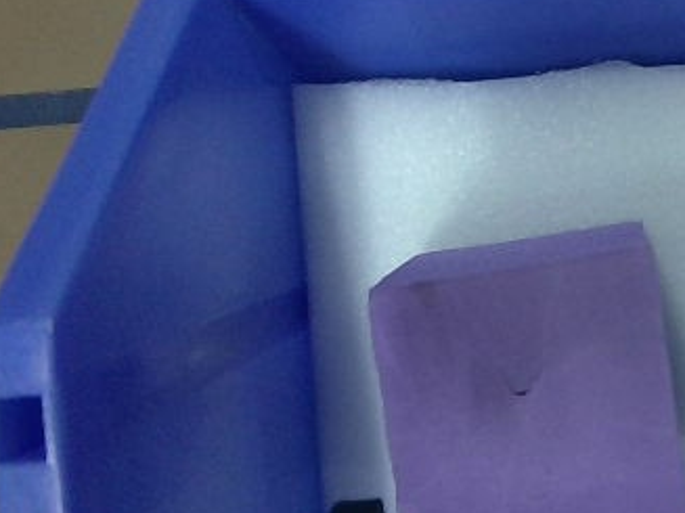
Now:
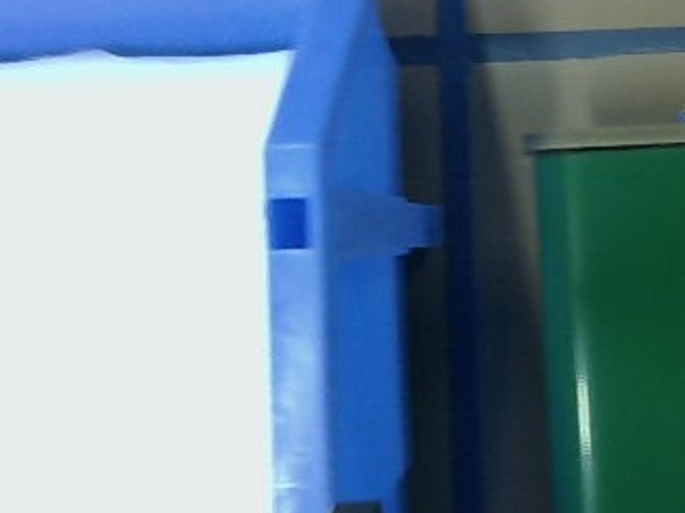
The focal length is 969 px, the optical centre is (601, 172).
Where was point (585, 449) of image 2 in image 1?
out of view
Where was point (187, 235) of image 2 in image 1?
out of view
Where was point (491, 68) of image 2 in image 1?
out of view
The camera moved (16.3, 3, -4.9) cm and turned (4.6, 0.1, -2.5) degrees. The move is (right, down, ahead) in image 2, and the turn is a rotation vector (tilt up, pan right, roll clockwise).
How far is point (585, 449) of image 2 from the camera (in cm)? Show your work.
In image 1: out of view, so can't triangulate
Depth ≈ 25.8 cm
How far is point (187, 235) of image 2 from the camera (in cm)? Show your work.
In image 1: out of view, so can't triangulate
Depth ≈ 30.2 cm
